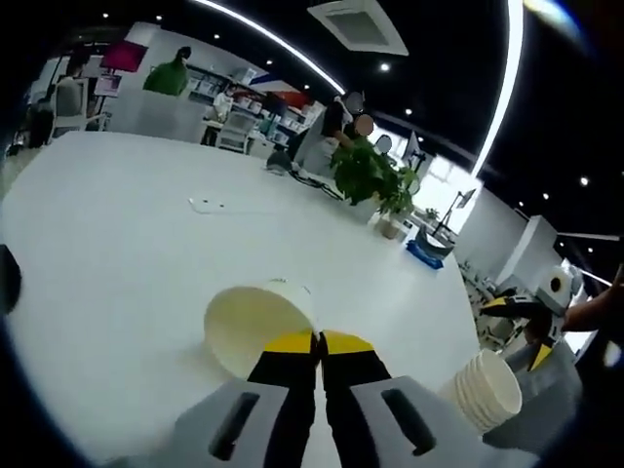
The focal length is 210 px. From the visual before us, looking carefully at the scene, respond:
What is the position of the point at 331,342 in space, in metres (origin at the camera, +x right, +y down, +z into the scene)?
(0.007, 0.053, 0.091)

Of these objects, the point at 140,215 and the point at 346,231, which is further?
the point at 346,231

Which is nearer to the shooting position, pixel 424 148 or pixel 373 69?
pixel 373 69

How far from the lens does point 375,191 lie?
28.98 inches

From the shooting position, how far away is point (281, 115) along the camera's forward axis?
12.592ft

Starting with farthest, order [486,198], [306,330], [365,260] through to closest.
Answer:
[486,198] > [365,260] > [306,330]

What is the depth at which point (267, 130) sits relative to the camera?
12.269 ft

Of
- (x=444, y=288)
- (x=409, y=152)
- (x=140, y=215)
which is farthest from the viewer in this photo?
(x=409, y=152)

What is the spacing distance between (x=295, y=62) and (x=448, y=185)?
201.28 inches

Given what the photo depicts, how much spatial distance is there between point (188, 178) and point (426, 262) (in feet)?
2.690

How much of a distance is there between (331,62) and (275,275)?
4.799 m

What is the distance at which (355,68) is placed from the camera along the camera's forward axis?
3241 mm

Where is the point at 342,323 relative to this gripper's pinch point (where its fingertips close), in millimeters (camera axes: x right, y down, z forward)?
(35, 62, 117)

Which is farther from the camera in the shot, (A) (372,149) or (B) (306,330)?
(A) (372,149)

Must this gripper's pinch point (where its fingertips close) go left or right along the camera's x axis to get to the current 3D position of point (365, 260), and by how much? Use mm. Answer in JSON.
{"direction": "right", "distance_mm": 113}

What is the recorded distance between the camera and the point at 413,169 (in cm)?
220.3

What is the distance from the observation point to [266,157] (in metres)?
3.036

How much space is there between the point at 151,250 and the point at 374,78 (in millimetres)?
4771

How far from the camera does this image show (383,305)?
319mm

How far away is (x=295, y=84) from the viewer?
489.7 centimetres

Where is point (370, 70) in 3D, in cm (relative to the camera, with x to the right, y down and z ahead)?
(107.9, -329.0, 310.7)

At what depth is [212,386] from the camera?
0.347 feet

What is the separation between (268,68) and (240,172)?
5.707 metres

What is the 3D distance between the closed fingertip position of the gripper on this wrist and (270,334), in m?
0.032

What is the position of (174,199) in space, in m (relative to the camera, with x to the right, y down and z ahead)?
(-0.248, -0.059, 0.294)

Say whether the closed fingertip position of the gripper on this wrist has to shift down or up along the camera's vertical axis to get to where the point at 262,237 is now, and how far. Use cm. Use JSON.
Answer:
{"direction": "up", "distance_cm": 4.4}

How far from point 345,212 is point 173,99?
2.892 feet
